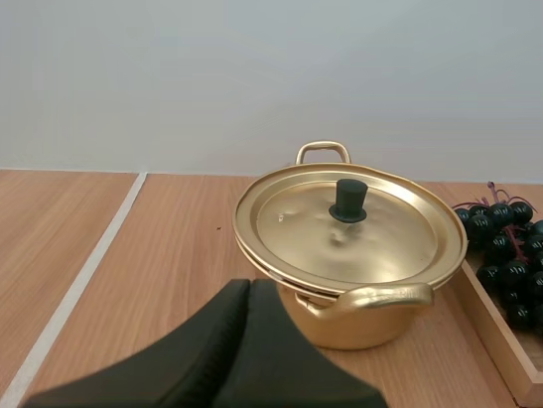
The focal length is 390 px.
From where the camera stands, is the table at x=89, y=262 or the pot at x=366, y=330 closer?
pot

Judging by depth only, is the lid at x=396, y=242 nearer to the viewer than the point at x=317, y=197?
yes

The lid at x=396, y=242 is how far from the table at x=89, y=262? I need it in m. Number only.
0.259

